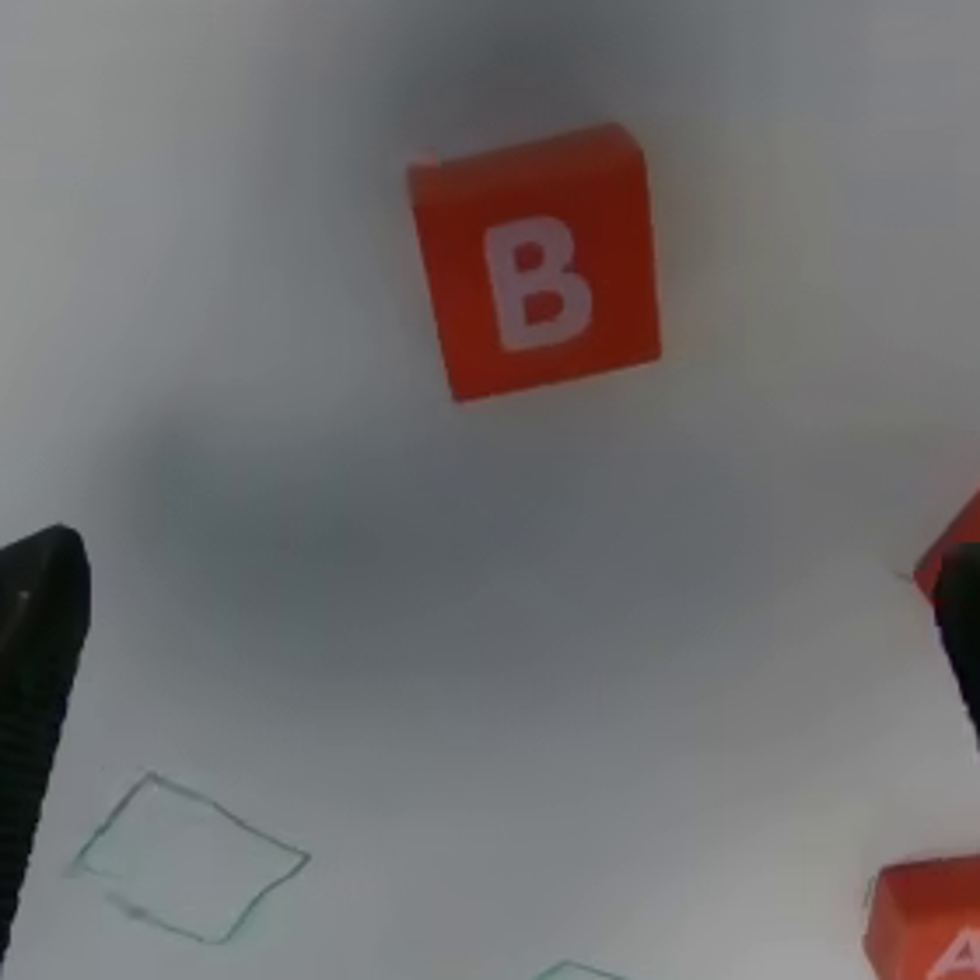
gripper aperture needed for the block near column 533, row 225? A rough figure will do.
About 3 cm, judging by the image.

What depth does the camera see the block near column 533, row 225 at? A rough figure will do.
Roughly 14 cm from the viewpoint.

